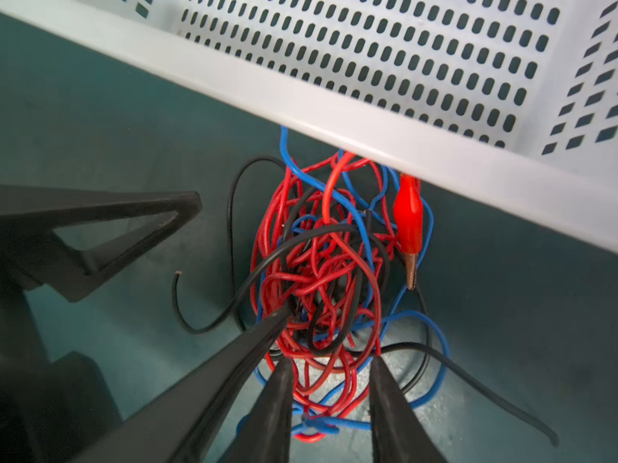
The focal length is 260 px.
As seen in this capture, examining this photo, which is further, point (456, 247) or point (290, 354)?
point (456, 247)

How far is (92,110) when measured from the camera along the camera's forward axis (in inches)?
9.49

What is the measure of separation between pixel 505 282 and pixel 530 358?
0.141ft

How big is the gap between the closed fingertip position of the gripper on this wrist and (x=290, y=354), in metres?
0.042

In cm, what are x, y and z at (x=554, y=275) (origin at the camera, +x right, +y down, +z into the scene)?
(14.5, 2.5, 14.3)

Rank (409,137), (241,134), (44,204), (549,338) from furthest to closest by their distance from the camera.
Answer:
1. (241,134)
2. (549,338)
3. (44,204)
4. (409,137)

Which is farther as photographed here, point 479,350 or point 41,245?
point 479,350

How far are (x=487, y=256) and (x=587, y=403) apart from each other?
92 mm

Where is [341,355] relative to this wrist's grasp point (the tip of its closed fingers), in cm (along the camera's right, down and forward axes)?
(1.0, 1.3, 4.0)

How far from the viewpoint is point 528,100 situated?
5.76 inches

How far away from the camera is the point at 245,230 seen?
7.77 inches

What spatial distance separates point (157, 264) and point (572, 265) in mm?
284

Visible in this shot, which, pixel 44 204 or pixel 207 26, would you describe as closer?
pixel 44 204

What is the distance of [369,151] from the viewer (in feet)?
0.236

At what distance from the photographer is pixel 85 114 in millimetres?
243

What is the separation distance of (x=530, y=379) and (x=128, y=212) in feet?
0.767

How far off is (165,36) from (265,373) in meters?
0.185

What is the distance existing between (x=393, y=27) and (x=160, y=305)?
0.257 metres

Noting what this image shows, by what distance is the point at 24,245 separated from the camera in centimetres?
11.4

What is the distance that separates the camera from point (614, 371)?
0.133m

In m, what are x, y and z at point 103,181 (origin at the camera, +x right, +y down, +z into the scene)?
(-0.173, -0.040, 0.235)

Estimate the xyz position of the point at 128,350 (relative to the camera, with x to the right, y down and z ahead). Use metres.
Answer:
(-0.142, 0.089, 0.222)

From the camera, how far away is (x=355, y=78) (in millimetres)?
172

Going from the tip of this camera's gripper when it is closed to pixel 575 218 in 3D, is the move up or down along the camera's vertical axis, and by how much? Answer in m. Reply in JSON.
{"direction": "up", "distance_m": 0.051}

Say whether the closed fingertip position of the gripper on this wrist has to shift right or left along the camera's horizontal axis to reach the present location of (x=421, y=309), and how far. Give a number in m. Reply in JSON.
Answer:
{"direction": "right", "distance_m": 0.065}

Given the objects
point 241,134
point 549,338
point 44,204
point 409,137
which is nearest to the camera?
point 409,137

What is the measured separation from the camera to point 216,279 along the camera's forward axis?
0.203 m
